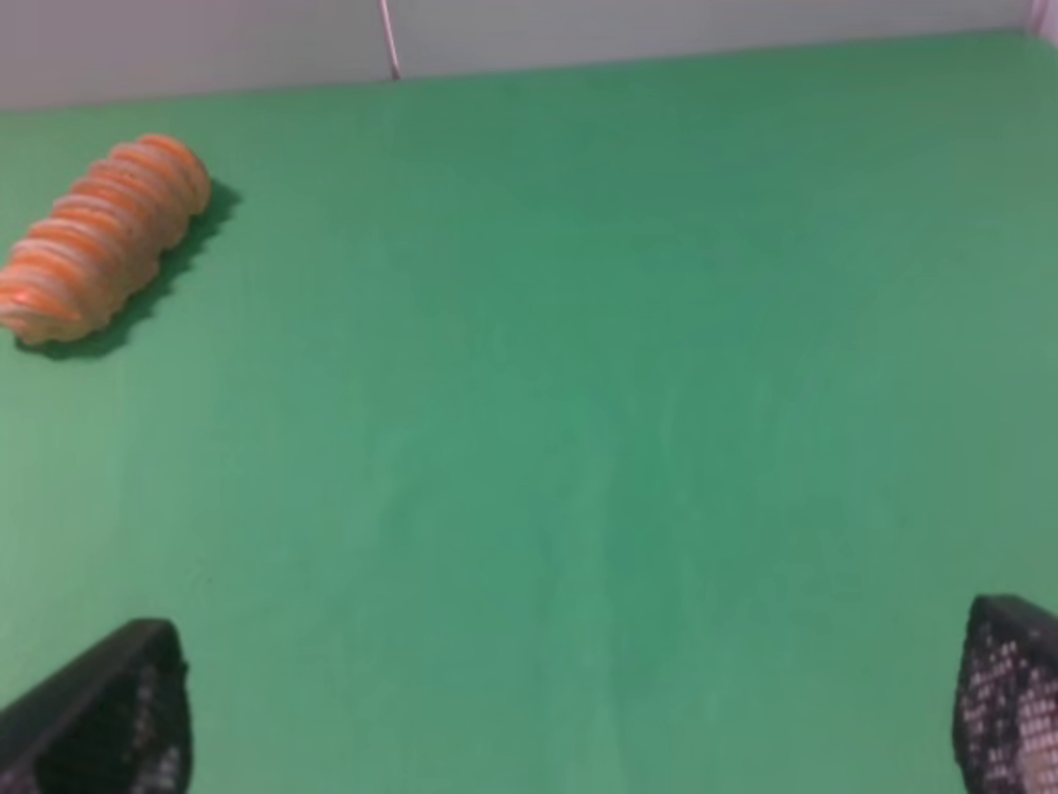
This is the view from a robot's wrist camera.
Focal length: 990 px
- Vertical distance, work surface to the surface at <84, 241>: 0.04 m
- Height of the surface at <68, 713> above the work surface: 0.26 m
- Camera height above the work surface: 0.34 m
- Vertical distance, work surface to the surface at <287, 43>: 0.03 m
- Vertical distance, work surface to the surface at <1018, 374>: 0.00 m
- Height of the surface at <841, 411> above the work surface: 0.00 m
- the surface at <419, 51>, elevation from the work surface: 0.02 m
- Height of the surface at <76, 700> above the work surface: 0.26 m
